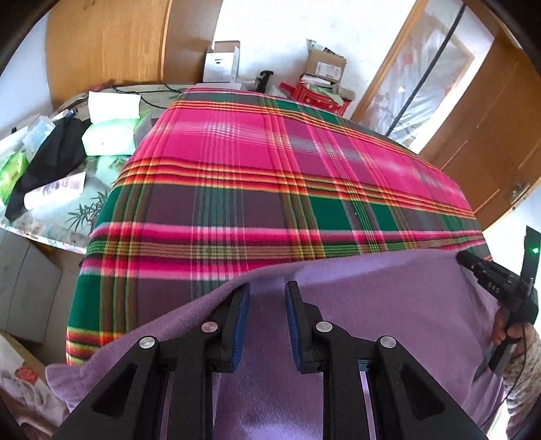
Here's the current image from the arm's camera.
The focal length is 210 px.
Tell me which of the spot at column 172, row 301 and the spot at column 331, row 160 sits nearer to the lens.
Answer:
The spot at column 172, row 301
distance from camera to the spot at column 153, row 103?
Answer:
Approximately 420 mm
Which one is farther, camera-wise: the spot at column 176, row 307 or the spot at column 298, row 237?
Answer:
The spot at column 298, row 237
